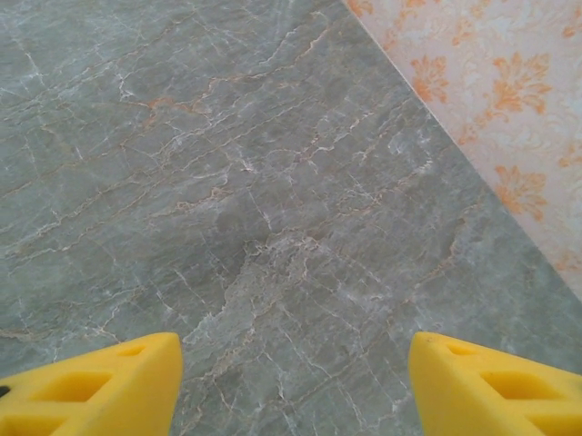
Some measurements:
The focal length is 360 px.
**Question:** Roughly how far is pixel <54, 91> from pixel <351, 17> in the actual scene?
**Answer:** 0.263 metres

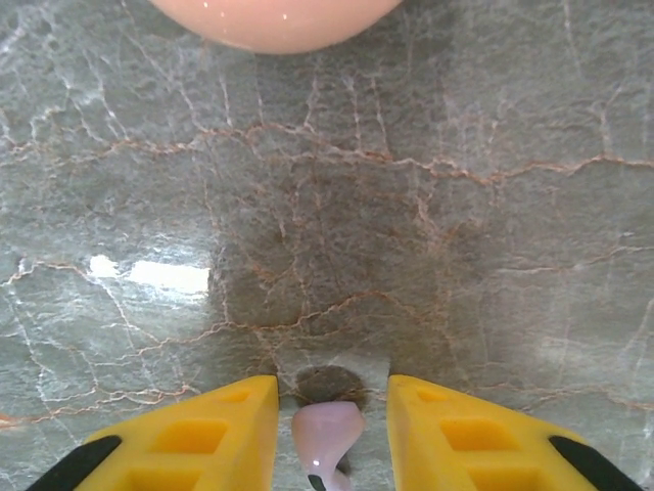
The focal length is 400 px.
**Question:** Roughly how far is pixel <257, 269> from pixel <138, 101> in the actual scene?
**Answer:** 0.038 metres

